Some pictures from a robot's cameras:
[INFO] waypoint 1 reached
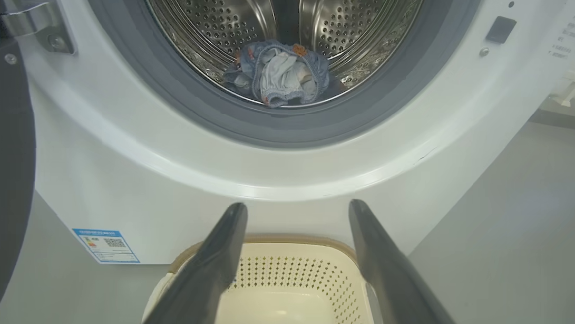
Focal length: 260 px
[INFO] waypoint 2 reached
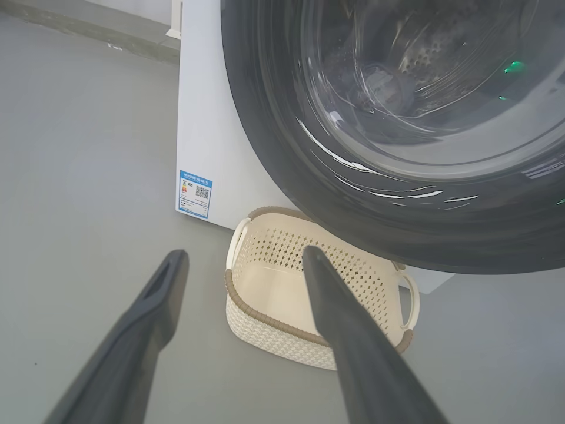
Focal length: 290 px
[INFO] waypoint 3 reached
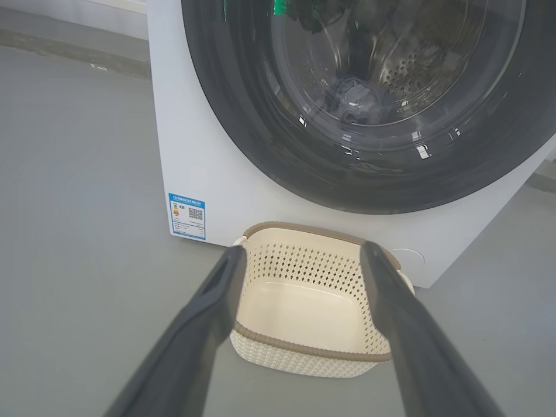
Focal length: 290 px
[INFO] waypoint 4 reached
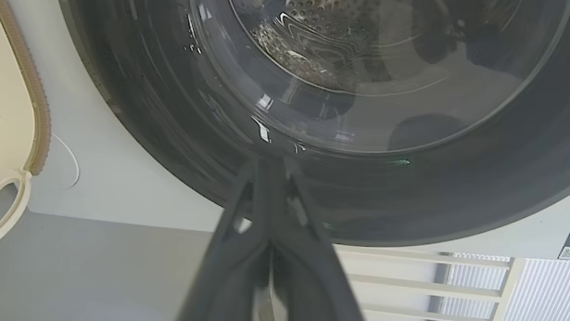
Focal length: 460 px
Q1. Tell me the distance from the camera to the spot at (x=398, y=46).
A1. About 38.5 centimetres.

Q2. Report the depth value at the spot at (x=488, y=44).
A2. About 35.9 centimetres.

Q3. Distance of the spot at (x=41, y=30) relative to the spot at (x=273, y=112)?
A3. About 22.7 centimetres.

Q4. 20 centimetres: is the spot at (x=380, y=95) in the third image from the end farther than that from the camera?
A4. Yep.

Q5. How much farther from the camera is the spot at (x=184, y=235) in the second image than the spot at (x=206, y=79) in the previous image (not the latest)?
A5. 21.8 centimetres.

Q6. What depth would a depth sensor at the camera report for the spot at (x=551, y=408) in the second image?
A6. About 55.1 centimetres.

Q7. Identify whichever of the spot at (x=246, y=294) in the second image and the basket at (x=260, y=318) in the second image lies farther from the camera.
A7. The spot at (x=246, y=294) in the second image.

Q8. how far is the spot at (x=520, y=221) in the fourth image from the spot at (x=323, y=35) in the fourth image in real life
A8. About 26.2 centimetres.

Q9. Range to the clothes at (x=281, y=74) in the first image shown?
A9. About 34.9 centimetres.

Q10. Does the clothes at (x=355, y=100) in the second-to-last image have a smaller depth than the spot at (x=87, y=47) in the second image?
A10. Yep.

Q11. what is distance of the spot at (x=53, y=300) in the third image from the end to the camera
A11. About 41.2 centimetres.

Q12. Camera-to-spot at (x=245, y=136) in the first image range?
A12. About 29.3 centimetres.

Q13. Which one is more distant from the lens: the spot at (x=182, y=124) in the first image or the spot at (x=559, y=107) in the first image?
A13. The spot at (x=559, y=107) in the first image.

